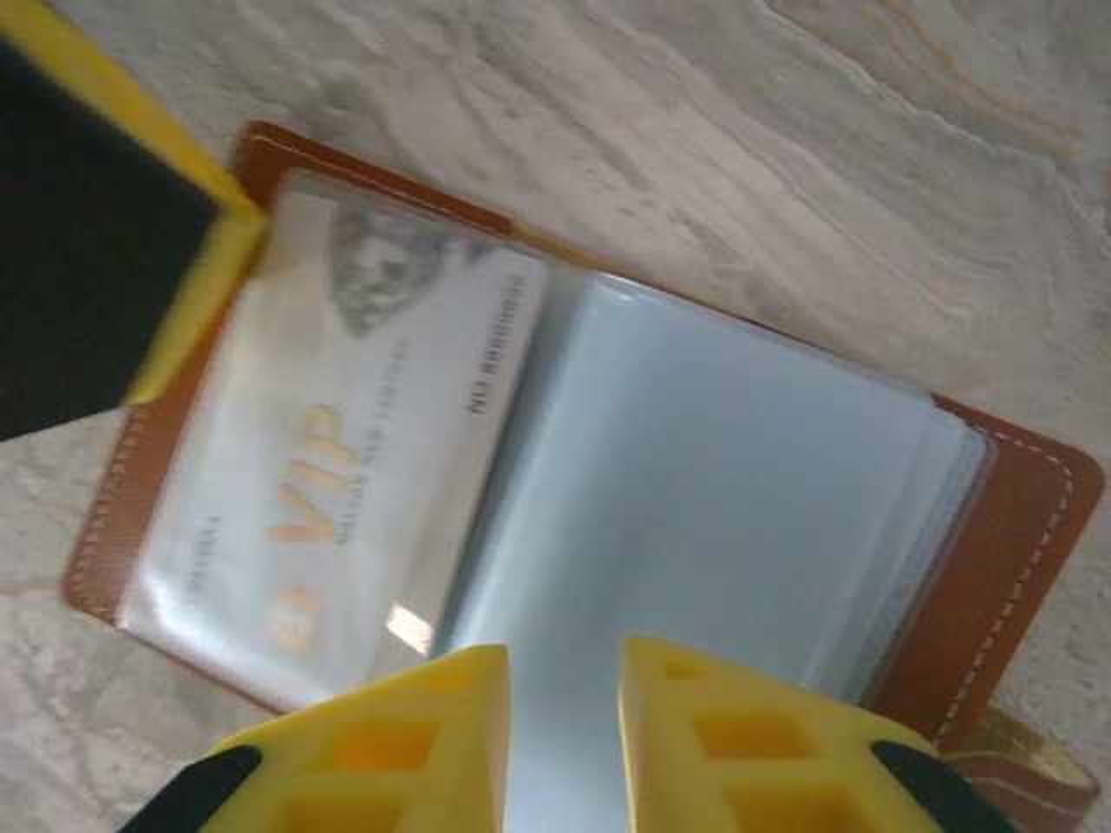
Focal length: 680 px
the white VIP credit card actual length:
97 mm
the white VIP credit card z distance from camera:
125 mm
